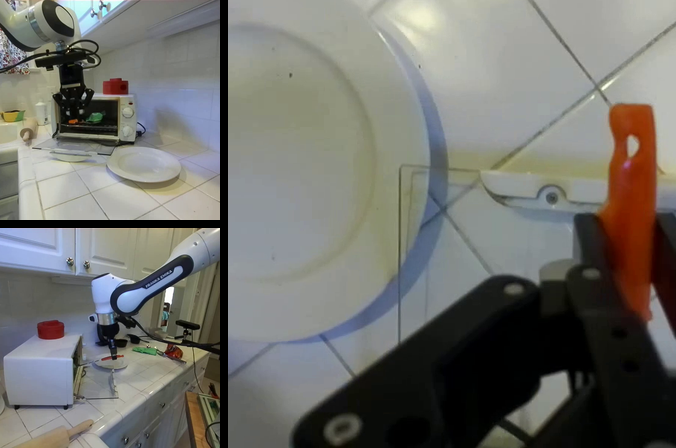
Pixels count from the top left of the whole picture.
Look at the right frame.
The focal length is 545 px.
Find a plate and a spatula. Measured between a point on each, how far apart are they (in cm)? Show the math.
Plate: at (259, 157), depth: about 31.7 cm
Spatula: at (636, 169), depth: about 15.9 cm
Difference across the image: about 18.9 cm
Depth difference = 31.7 - 15.9 = 15.8 cm
Straight-line distance = sqrt(difference across the image^2 + depth difference^2) = sqrt(18.9^2 + 15.8^2) = 24.6 cm
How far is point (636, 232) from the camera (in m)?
0.162
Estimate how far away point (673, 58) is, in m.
0.290
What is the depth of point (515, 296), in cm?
11.7
